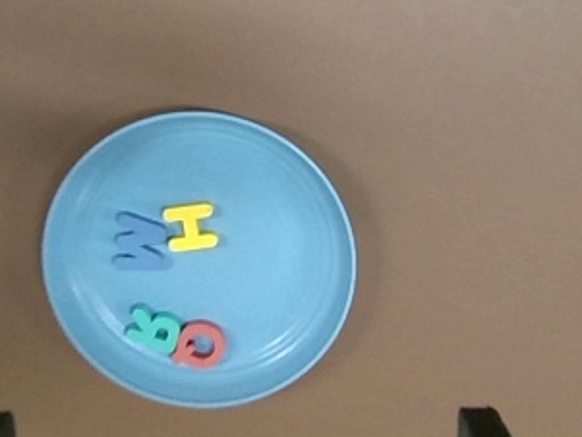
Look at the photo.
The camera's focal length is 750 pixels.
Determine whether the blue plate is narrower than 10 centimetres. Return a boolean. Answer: false
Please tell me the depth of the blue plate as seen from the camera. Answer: 48.9 centimetres
